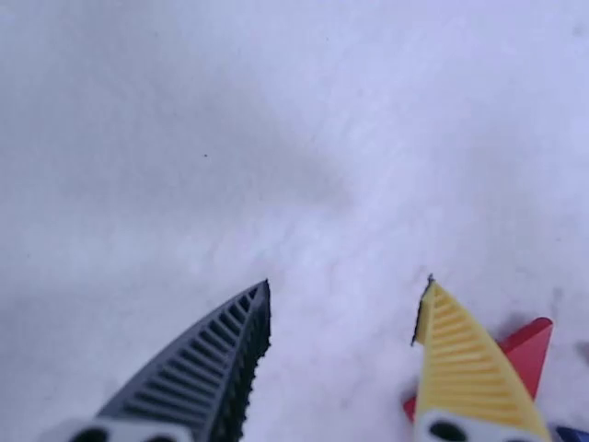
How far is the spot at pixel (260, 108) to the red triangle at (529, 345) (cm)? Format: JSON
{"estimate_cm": 13.7}

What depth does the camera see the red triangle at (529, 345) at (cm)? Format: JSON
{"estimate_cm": 15.9}

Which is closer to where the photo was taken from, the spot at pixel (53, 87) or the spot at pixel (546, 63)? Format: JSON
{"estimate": "spot at pixel (53, 87)"}

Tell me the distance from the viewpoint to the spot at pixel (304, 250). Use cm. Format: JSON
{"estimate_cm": 15.9}

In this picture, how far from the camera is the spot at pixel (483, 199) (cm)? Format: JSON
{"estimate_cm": 16.9}

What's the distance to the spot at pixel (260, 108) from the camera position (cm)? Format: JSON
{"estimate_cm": 15.8}

